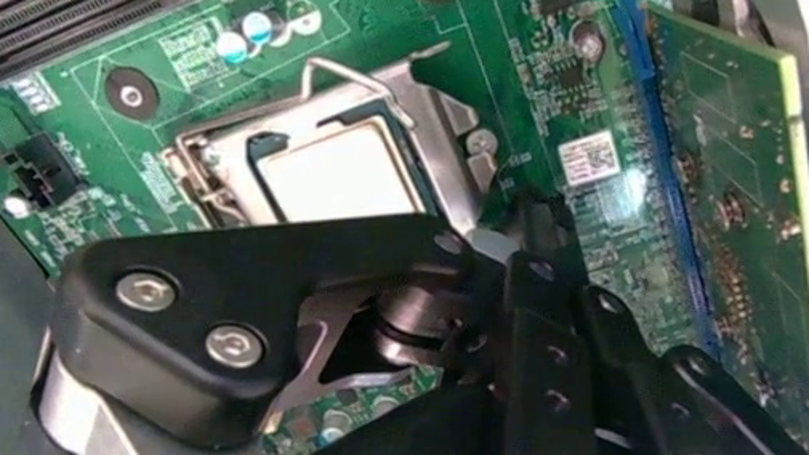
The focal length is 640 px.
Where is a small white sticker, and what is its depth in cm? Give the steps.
Location: (587, 157)
Opposite edges: (562, 167), (616, 151)
Span in the image = √((616 - 562)² + (167 - 151)²) = 56 px
Physical span ≈ 1.3 cm
Distance from the camera = focal length × physical span / span in the image = 640 × 1.3 / 56 = 14.9 cm
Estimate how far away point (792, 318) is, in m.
0.096
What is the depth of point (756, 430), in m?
0.105
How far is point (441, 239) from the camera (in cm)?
11.8
